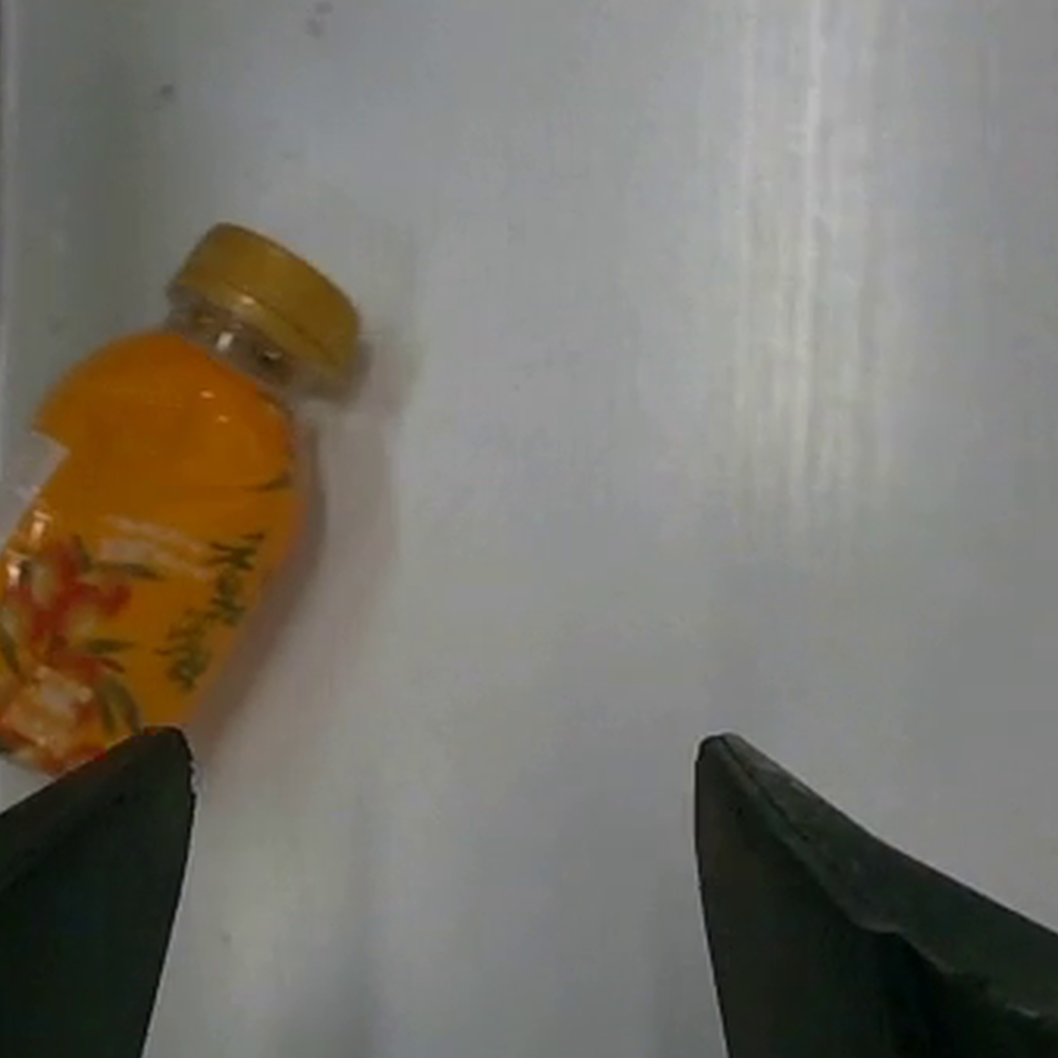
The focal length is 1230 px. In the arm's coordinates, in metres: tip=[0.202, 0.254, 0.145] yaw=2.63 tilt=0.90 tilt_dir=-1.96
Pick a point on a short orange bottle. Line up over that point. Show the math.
Short orange bottle: pixel (76, 624)
Where the gripper would land: (554, 700)
Error right in the picture ~ -0.086 m
Error up in the picture ~ 0.017 m
Picture right, in the arm's axes = (cos(yaw), sin(yaw)) = (cos(2.63), sin(2.63)) = (-0.872, 0.490)
Picture up, in the arm's axes = (-sin(yaw), cos(yaw)) = (-0.490, -0.872)
Move = error right * picture right + error up * picture up = -0.086 * (-0.872, 0.490) + 0.017 * (-0.490, -0.872) = (0.067, -0.057) m
New position = tip + move = (0.202, 0.254) + (0.067, -0.057) = (0.269, 0.197) m
Distance to move = sqrt(0.067**2 + (-0.057)**2) = 0.088 m
Already lined up (within 0.02 m)? 0.088 >= 0.02, so no
